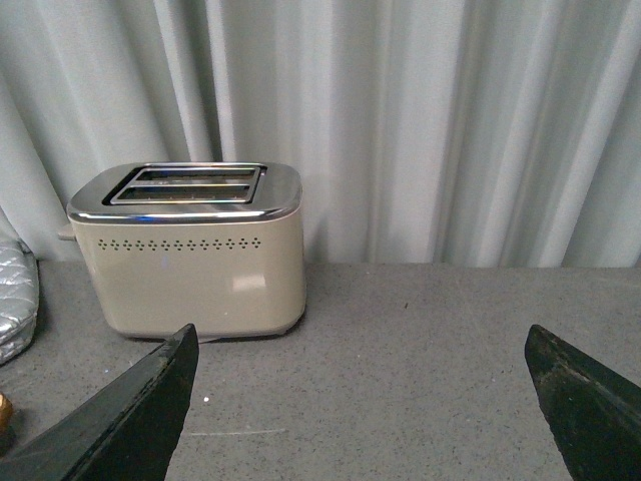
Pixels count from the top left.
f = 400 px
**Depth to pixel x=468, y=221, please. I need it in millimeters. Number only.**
646

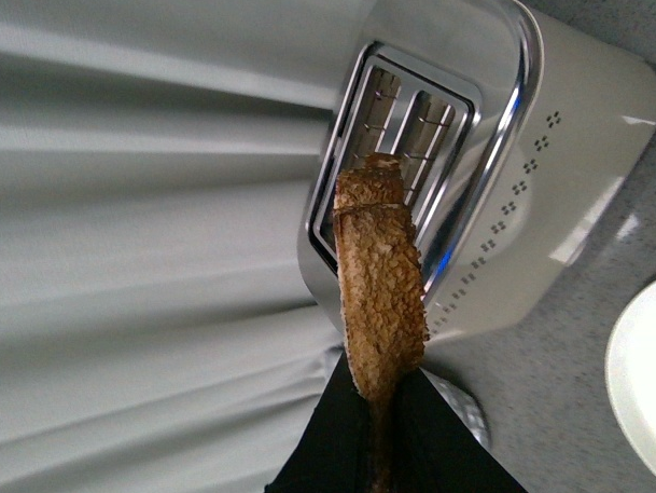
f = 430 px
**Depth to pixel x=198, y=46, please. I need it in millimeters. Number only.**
320

